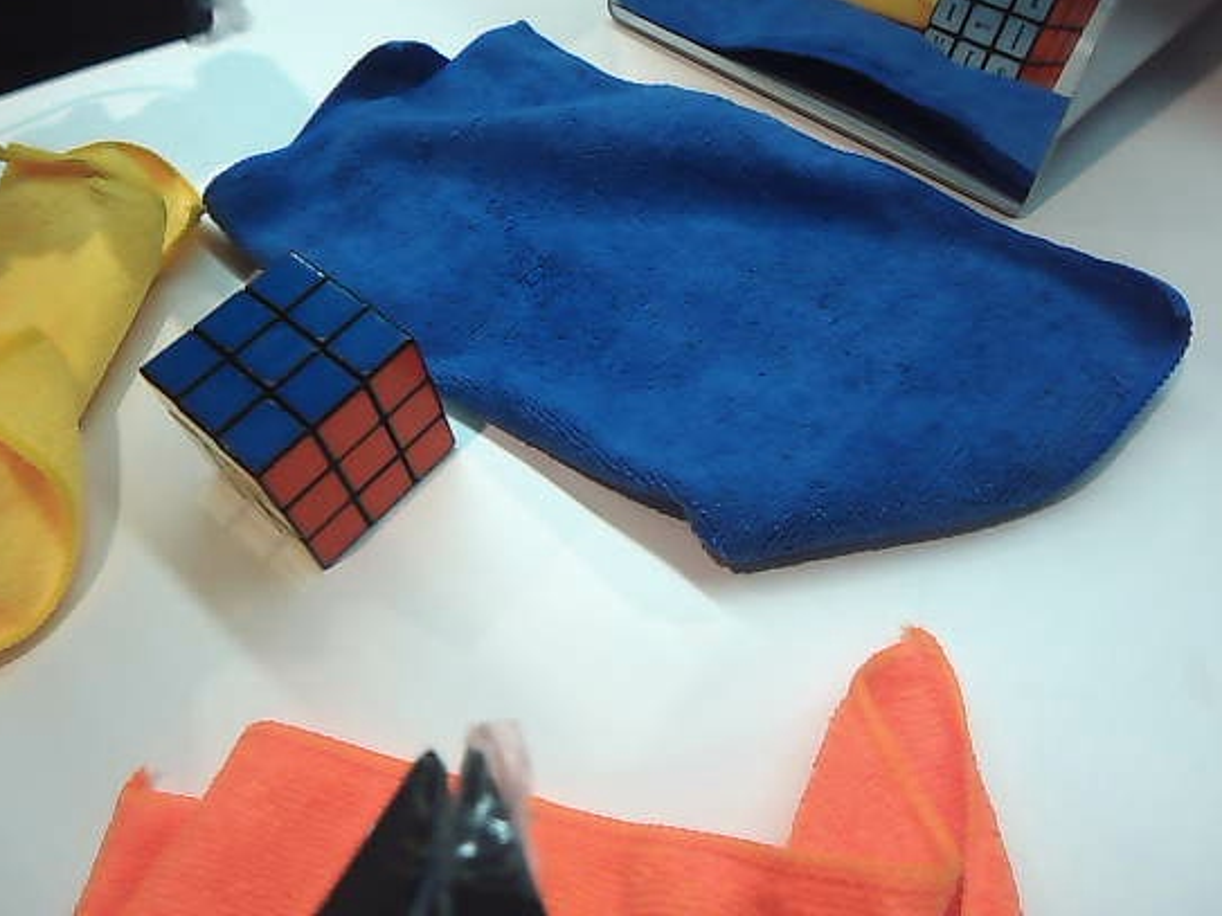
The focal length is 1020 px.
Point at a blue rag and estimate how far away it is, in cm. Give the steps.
Pixel: (743, 320)
Edges: (288, 146), (1076, 479)
Size in the image = √((1076 − 288)² + (479 − 146)²) = 855 px
Physical size ≈ 30.0 cm
Depth = focal length × physical size / size in the image = 1020 × 30.0 / 855 = 35.8 cm
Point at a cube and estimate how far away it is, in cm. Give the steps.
Pixel: (302, 388)
Edges: (222, 303), (404, 494)
Size in the image = √((404 − 222)² + (494 − 303)²) = 264 px
Physical size ≈ 7.8 cm
Depth = focal length × physical size / size in the image = 1020 × 7.8 / 264 = 30.1 cm
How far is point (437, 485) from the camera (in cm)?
32.2
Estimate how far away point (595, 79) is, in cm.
42.2
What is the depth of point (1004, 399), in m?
0.30
